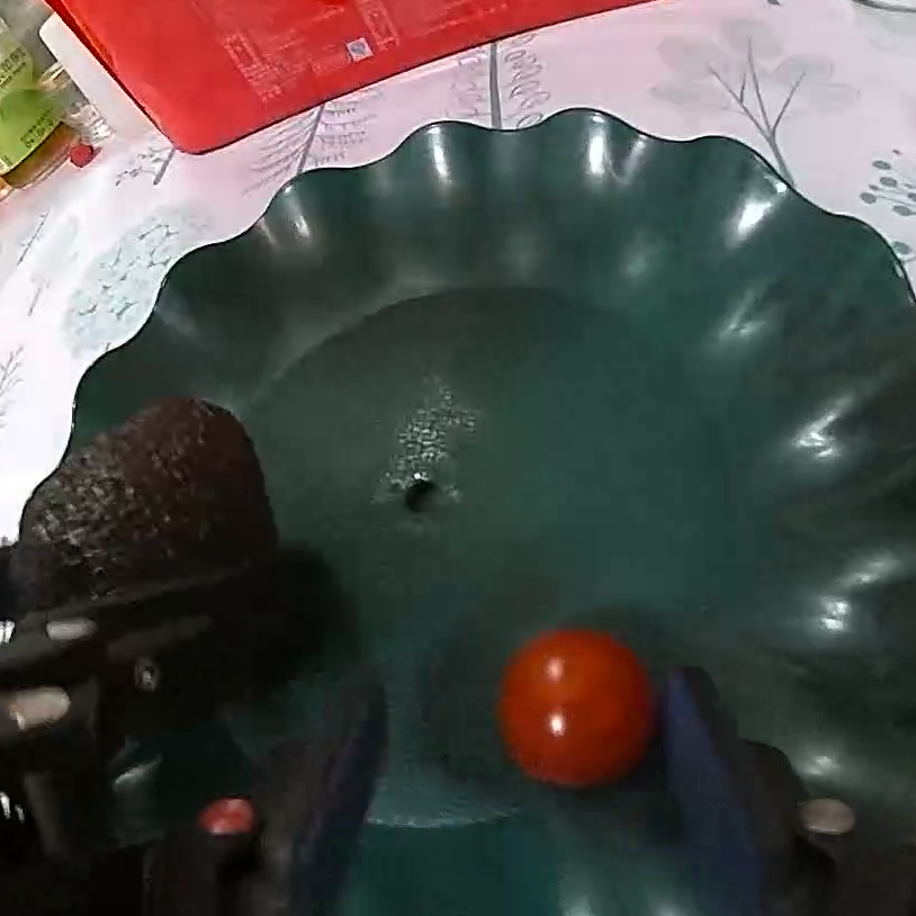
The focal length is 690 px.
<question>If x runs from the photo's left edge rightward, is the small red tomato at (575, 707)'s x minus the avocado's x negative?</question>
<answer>No.</answer>
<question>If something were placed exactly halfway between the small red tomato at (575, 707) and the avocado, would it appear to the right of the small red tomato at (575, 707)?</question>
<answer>No.</answer>
